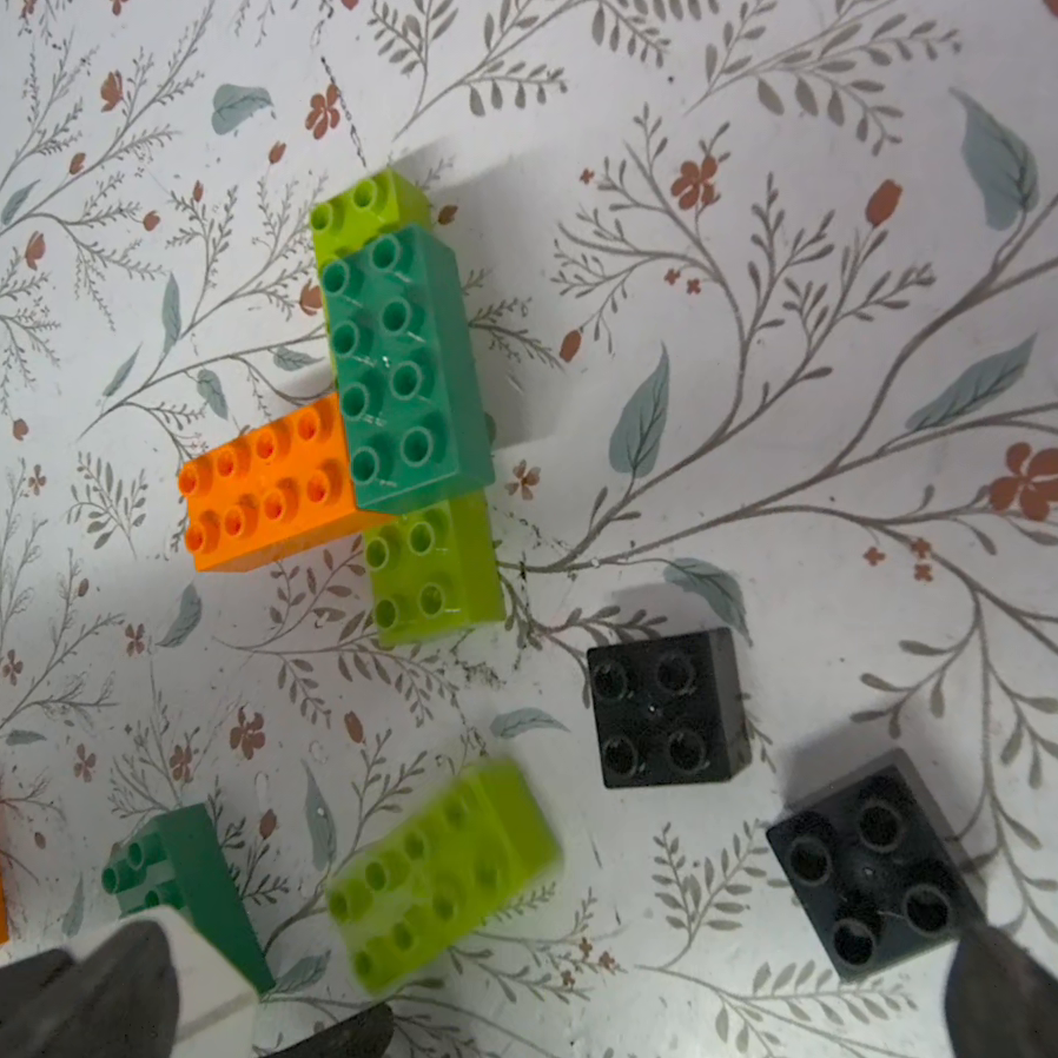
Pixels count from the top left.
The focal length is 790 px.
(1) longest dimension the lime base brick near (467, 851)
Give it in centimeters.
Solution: My estimate is 6.7 cm.
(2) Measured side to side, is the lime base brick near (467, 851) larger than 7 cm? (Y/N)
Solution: N
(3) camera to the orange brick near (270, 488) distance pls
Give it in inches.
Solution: Close to 8.8 in.
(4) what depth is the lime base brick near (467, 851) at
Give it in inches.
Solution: About 8.2 in from the camera.
